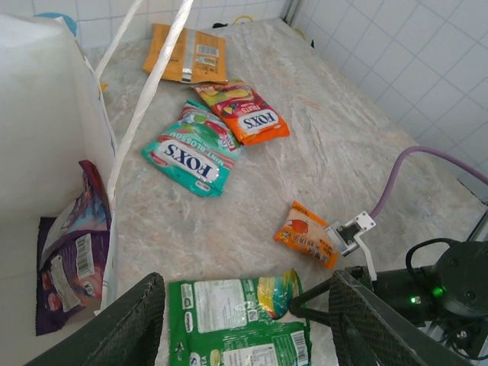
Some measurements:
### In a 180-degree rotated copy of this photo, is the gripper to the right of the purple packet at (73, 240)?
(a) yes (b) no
(b)

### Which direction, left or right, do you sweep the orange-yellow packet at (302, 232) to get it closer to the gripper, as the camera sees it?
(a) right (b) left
(b)

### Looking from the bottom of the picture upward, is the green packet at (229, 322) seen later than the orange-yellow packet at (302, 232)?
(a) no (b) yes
(a)

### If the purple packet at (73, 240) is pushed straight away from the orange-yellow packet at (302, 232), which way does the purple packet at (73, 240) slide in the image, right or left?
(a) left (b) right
(a)

